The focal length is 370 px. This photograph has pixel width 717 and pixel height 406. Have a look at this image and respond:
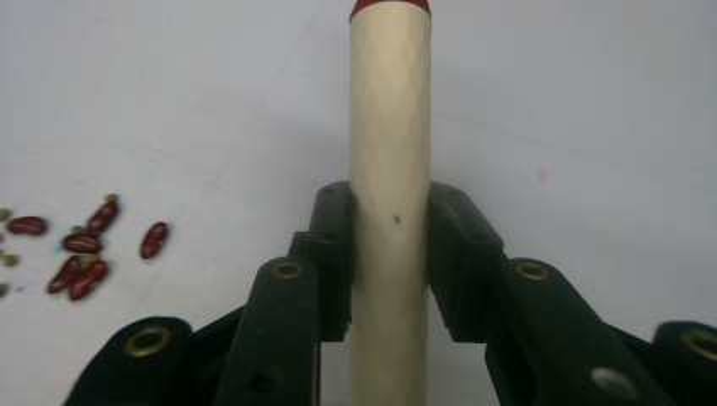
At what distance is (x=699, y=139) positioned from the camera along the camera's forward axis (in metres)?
0.167

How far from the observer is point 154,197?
161 millimetres

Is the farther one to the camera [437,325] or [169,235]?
[169,235]

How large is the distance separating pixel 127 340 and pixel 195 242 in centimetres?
9.8

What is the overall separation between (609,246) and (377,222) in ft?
0.368

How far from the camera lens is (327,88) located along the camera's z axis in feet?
0.604

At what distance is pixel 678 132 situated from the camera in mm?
169

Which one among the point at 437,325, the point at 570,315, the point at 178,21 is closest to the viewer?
the point at 570,315

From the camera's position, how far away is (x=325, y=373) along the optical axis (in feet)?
0.428

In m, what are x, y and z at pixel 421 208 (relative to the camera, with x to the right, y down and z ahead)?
(0.016, 0.002, 0.093)

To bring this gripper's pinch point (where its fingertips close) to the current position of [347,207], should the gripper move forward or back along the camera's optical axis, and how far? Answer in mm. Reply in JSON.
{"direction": "back", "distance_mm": 21}

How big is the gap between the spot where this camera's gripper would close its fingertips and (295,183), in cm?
6.3

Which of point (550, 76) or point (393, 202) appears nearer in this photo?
point (393, 202)

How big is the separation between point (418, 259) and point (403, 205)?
1.4 centimetres

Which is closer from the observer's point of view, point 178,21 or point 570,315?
point 570,315

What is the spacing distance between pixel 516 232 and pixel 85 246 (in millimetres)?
177

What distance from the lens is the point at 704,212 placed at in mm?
152

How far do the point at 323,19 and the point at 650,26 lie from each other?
0.177 meters

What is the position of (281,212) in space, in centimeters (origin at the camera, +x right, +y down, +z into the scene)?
(-3.2, 0.4, 15.7)

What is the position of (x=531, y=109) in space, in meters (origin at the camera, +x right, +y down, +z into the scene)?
(0.084, -0.045, 0.176)

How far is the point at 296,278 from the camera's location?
0.231ft

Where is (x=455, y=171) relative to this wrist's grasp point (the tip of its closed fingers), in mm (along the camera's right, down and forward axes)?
(34, -20, 50)

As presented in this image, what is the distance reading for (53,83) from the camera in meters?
0.190

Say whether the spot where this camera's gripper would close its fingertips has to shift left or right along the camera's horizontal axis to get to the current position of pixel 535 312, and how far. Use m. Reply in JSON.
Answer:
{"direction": "right", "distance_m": 0.021}

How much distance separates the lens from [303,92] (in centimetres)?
18.4

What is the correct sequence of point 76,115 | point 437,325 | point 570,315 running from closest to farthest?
point 570,315
point 437,325
point 76,115
